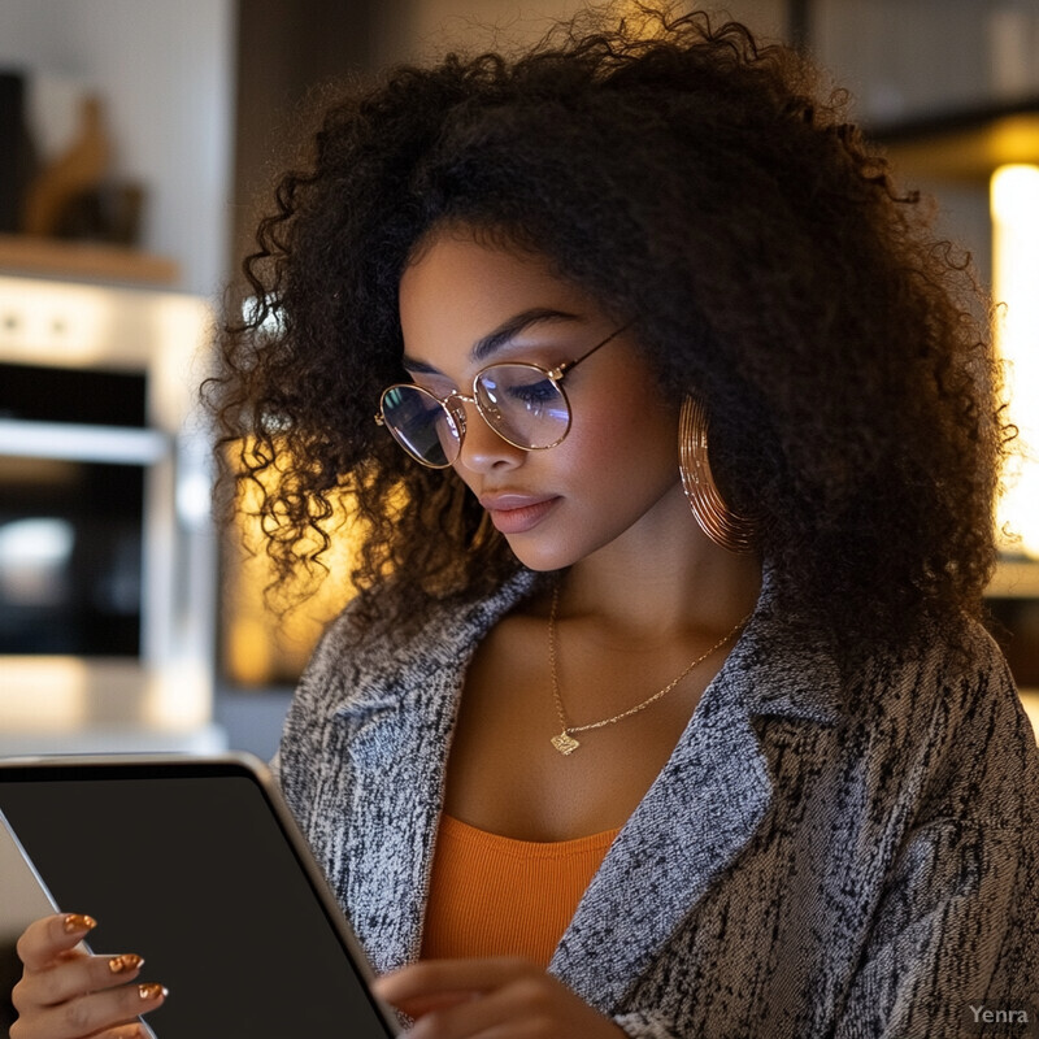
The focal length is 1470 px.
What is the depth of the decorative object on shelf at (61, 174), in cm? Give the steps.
Edge pixels: (103, 103), (24, 232)
Actual size ≈ 30.0 cm
Size in pixels = sqrt((103 - 24)^2 + (232 - 103)^2) = 151 px
Distance = focal length * actual size / size in pixels = 1470 * 30.0 / 151 = 292.1 cm
